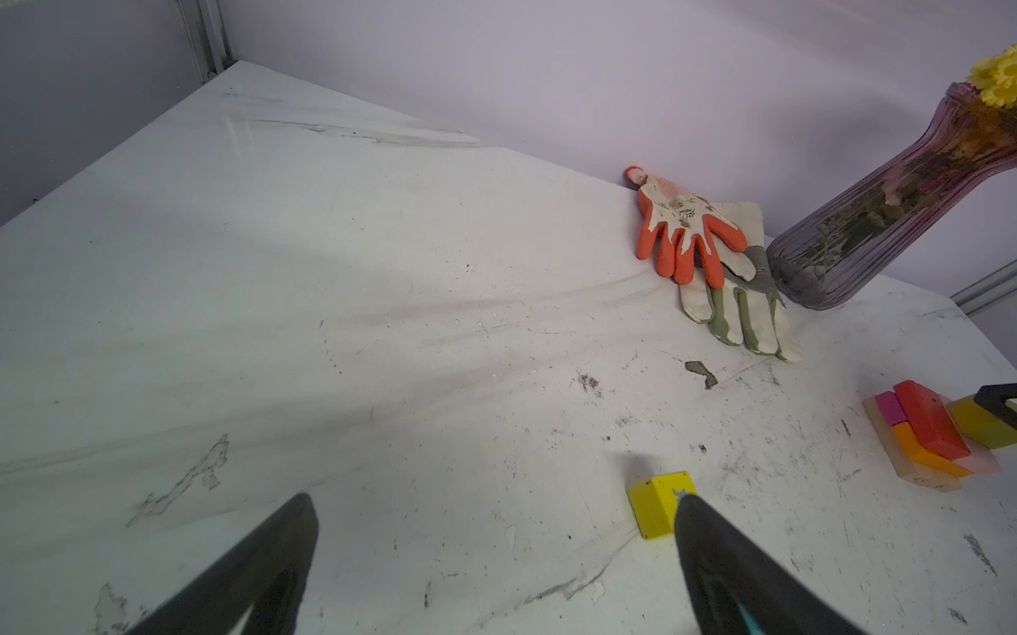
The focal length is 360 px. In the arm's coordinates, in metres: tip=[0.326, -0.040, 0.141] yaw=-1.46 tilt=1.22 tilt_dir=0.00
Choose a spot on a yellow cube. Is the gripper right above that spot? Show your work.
Yellow cube: pixel (654, 497)
Where the gripper would land: (430, 588)
Gap right in the image ≈ 0.126 m
Gap up in the image ≈ 0.041 m
Image right, in the arm's axes = (cos(yaw), sin(yaw)) = (cos(-1.46), sin(-1.46)) = (0.111, -0.994)
Image up, in the arm's axes = (-sin(yaw), cos(yaw)) = (0.994, 0.111)
Move = gap right × image right + gap up × image up = 0.126 × (0.111, -0.994) + 0.041 × (0.994, 0.111) = (0.055, -0.121) m
New position = tip + move = (0.326, -0.040) + (0.055, -0.121) = (0.381, -0.161) m
Distance to move = √(0.055² + (-0.121)²) = 0.133 m
Lined up (within 0.02 m)? 0.133 ≥ 0.02, so no
